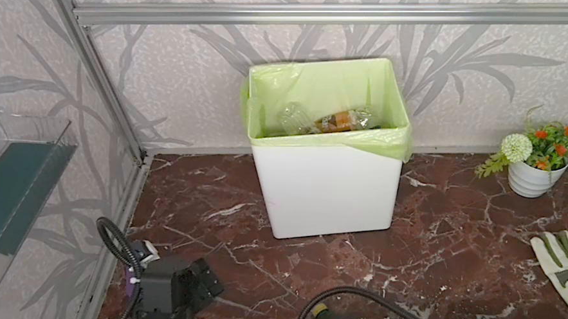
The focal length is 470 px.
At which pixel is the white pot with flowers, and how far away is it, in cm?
(532, 159), 104.7 cm
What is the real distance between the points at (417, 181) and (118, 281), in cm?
71.7
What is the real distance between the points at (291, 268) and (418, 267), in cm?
27.4
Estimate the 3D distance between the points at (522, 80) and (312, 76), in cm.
51.6
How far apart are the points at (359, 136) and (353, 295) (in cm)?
31.1
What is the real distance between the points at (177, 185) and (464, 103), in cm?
74.3
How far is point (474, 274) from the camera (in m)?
1.012
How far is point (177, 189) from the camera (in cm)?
116.8
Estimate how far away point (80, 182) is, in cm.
103.9
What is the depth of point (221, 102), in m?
1.153
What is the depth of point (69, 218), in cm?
99.2
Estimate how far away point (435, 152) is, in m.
1.253
